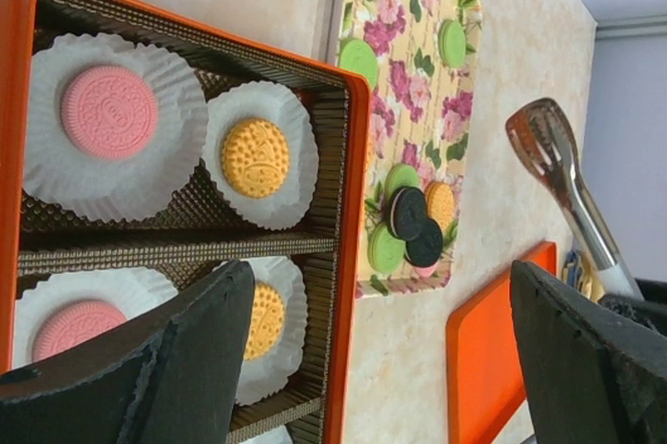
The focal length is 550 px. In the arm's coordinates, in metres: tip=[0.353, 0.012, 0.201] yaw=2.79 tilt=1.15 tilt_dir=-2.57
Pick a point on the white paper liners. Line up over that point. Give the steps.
White paper liners: pixel (44, 101)
Spot straight below the gripper: (89, 232)
Error right in the picture ≈ -0.014 m
Error up in the picture ≈ 0.058 m
Picture right, in the arm's axes = (cos(yaw), sin(yaw)) = (cos(2.79), sin(2.79)) = (-0.939, 0.344)
Picture up, in the arm's axes = (-sin(yaw), cos(yaw)) = (-0.344, -0.939)
Move = error right × picture right + error up × picture up = -0.014 × (-0.939, 0.344) + 0.058 × (-0.344, -0.939) = (-0.007, -0.059) m
Goal = tip + move = (0.353, 0.012) + (-0.007, -0.059) = (0.346, -0.047) m
Length of the move = √((-0.007)² + (-0.059)²) = 0.059 m
Lined up before the move (within 0.02 m)? 0.059 ≥ 0.02, so no
